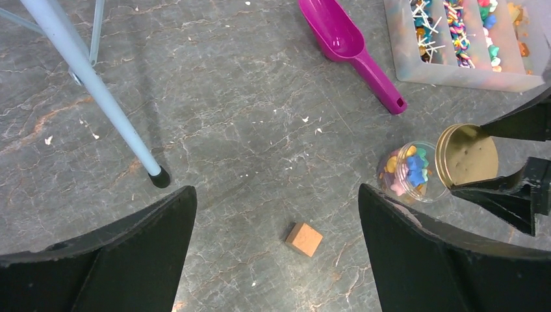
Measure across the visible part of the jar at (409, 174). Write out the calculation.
True size ≈ 7.6 cm
Endpoints: (401, 148), (418, 201)
Apparent size = sqrt((418 - 401)^2 + (201 - 148)^2) = 56 px
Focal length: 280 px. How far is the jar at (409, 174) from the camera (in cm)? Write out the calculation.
Depth = focal length * true size / apparent size = 280 * 7.6 / 56 = 38.0 cm
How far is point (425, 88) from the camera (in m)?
0.479
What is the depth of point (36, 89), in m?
0.327
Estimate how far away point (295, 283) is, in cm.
34.7
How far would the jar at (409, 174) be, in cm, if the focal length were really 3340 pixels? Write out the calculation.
Depth = focal length * true size / apparent size = 3340 * 7.6 / 56 = 453.3 cm
